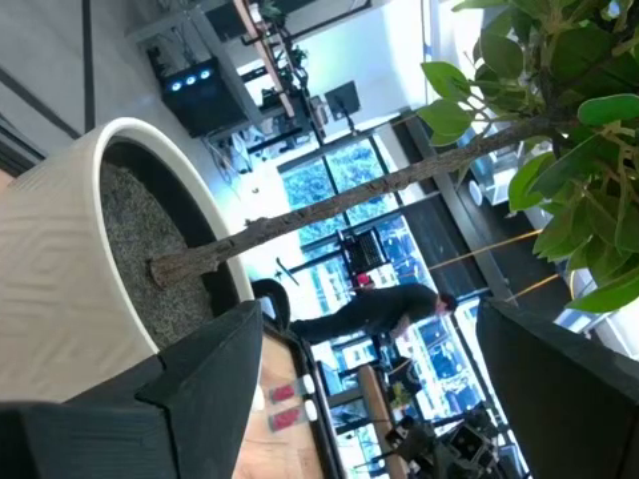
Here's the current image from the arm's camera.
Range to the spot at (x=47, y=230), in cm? 16.2 centimeters, roughly.
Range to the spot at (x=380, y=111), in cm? 441.7 centimeters, roughly.
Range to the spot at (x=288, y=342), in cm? 77.5 centimeters, roughly.
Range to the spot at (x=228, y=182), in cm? 391.7 centimeters, roughly.
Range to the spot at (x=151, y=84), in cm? 310.2 centimeters, roughly.
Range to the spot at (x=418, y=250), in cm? 417.9 centimeters, roughly.
